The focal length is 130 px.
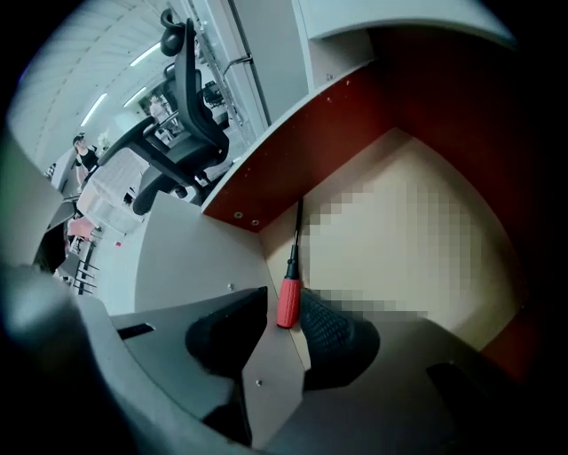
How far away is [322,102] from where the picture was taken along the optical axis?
99mm

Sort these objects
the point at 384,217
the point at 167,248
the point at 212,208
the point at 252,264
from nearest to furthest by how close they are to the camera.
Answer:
the point at 167,248
the point at 384,217
the point at 212,208
the point at 252,264

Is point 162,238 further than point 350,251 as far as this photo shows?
No

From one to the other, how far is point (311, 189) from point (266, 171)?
7.2 centimetres

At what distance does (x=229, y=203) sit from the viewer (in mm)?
155

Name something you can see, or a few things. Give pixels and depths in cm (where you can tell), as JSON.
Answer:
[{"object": "screwdriver", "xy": [289, 303]}, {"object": "open drawer", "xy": [310, 152], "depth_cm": 13.8}]

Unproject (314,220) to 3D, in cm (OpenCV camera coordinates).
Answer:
(3.9, -0.6, 17.2)

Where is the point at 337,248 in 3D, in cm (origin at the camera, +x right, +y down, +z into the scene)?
(6.2, 2.7, 14.8)

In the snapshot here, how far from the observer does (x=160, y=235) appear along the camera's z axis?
9.9 cm

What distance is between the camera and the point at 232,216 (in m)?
0.173

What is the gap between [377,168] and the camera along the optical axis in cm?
13.8

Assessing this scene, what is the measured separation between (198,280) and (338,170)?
208 millimetres

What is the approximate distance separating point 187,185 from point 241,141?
134.4 centimetres

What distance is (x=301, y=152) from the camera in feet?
0.444

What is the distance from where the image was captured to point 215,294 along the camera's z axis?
4.50 inches

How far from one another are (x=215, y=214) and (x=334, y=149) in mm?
168

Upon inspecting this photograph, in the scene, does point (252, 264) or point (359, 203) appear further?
point (252, 264)

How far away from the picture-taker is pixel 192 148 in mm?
490
